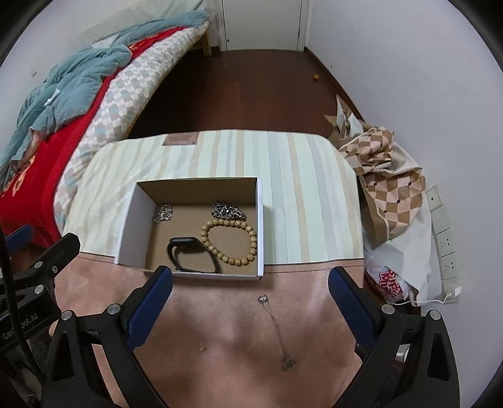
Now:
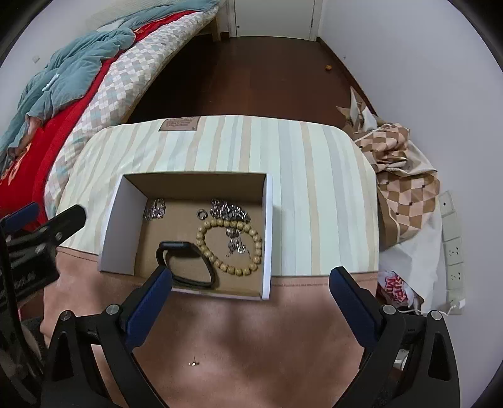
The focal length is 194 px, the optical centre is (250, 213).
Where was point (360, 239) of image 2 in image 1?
[343, 230]
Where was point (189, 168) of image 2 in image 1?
[192, 176]
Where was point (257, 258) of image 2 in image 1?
[253, 250]
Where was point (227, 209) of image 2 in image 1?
[226, 210]
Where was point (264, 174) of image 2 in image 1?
[255, 178]
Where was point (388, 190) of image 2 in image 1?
[375, 191]
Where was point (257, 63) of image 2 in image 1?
[248, 76]
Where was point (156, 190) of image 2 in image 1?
[163, 196]
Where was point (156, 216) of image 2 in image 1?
[164, 218]
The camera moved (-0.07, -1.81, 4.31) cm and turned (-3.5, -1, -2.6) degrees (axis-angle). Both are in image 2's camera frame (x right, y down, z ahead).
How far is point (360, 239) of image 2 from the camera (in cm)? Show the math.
Same point in image 1: (343, 230)
Lens distortion: too large to triangulate
Depth by eye ≈ 23.2 cm
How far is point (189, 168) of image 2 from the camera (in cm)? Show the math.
Same point in image 1: (192, 176)
Lens distortion: small
Without the rotation = (192, 176) rotated by (3.5, 1, 2.6) degrees = (197, 161)
Shift in x = 197 - 189 = 8 px, too small to triangulate
Depth by eye ≈ 27.6 cm
